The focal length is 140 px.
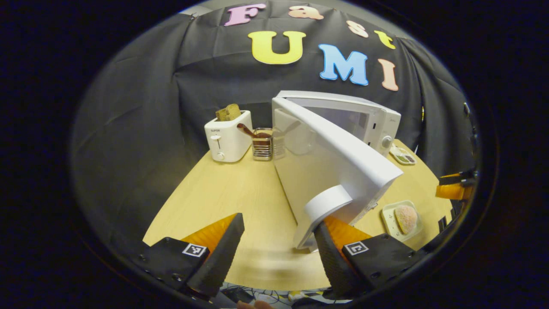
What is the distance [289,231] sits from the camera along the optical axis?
269 mm

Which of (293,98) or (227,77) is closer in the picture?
(293,98)

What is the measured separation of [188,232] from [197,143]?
0.78 meters

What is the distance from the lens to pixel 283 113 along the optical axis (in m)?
0.28

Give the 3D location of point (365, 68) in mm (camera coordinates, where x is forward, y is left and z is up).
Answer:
(588, -629, 698)

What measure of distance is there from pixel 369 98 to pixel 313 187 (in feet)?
3.27

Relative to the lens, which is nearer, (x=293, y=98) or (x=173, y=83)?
(x=293, y=98)

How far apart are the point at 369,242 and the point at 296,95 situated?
0.41 m

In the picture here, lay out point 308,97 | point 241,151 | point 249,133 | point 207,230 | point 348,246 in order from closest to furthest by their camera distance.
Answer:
1. point 348,246
2. point 207,230
3. point 308,97
4. point 249,133
5. point 241,151

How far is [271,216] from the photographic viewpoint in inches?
12.16

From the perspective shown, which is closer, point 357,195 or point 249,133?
point 357,195

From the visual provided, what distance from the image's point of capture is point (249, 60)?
60.4 centimetres

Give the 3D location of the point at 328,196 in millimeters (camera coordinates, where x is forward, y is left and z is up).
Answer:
(111, -48, -40)

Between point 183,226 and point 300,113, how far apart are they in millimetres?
402

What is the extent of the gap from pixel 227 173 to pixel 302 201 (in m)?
0.32

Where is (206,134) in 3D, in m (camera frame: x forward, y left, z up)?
(0.460, 0.253, 0.094)

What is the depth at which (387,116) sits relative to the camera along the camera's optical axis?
1.039 ft

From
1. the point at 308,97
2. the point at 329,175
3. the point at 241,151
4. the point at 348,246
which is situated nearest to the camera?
the point at 348,246

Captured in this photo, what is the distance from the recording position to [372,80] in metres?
0.64

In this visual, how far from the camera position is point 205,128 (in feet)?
1.47

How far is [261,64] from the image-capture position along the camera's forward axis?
62.8 centimetres

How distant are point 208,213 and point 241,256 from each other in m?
0.16

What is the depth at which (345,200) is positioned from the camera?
0.334 ft
